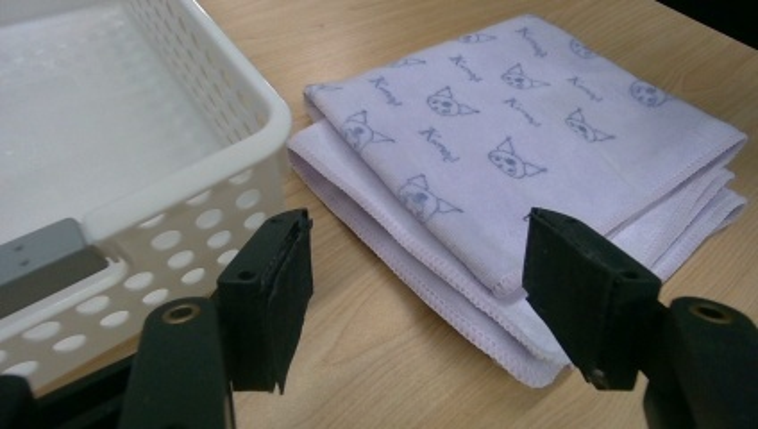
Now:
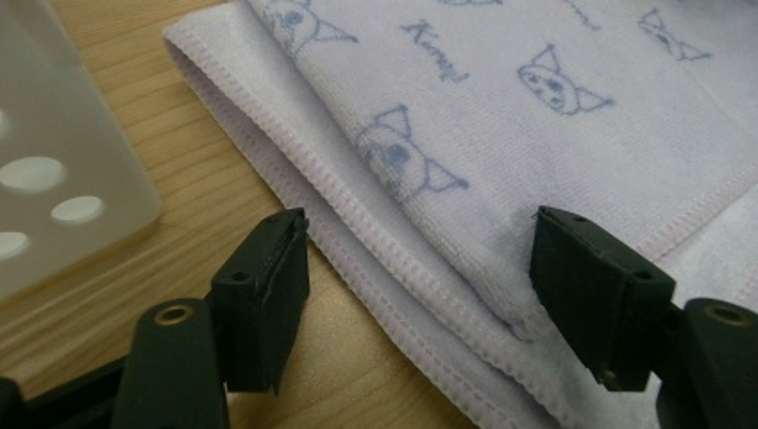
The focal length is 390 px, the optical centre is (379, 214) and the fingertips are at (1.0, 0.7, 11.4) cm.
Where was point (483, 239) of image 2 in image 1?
[473, 238]
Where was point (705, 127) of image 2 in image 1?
[605, 179]
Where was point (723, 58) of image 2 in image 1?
[622, 138]
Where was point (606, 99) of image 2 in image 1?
[542, 168]
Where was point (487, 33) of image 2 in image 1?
[467, 131]
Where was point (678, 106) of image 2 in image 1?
[587, 170]
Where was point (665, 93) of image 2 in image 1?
[580, 160]
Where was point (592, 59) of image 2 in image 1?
[534, 144]
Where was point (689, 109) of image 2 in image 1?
[594, 172]
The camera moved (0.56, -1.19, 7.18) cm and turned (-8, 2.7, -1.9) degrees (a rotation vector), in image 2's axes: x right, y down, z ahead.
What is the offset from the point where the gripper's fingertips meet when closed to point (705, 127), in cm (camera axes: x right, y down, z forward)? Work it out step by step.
In image 1: (605, 179)
Lens distortion: small
With the camera's turn undone = (605, 179) rotated by (8, -2.7, 1.9) degrees = (587, 132)
Shift in x = 587 − 705 = -118 px
Pixels from centre = 587 − 379 = 208 px
Depth = (focal length × move right − pixels from centre × move ahead) / shift = (390 × 0.56 − 208 × 7.18) / (-118) = (218.4 − 1493.44) / (-118) = -1275.04 / (-118) = 10.8 cm
Right of the camera = (x − centre x) × depth / focal length = (705 − 379) × 10.8 / 390 = 9.0 cm
Down from the camera = (y − centre y) × depth / focal length = (127 − 214) × 10.8 / 390 = -2.4 cm
From the fingertips = (right, down, depth) − fingertips = (9.0, -2.4, 10.8) − (1.0, 0.7, 11.4) = (8.0, -3.1, -0.6) cm
Between the fingers? no
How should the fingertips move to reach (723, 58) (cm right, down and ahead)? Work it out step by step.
In image 1: (622, 138)
Lens distortion: small
With the camera's turn undone = (622, 138) rotated by (8, -2.7, 1.9) degrees = (609, 91)
Shift in x = 609 − 723 = -114 px
Pixels from centre = 609 − 379 = 230 px
Depth = (focal length × move right − pixels from centre × move ahead) / shift = (390 × 0.56 − 230 × 7.18) / (-114) = (218.4 − 1651.4) / (-114) = -1433 / (-114) = 12.6 cm
Right of the camera = (x − centre x) × depth / focal length = (723 − 379) × 12.6 / 390 = 11.1 cm
Down from the camera = (y − centre y) × depth / focal length = (58 − 214) × 12.6 / 390 = -5.0 cm
From the fingertips = (right, down, depth) − fingertips = (11.1, -5.0, 12.6) − (1.0, 0.7, 11.4) = (10.1, -5.7, 1.2) cm
Between the fingers? no
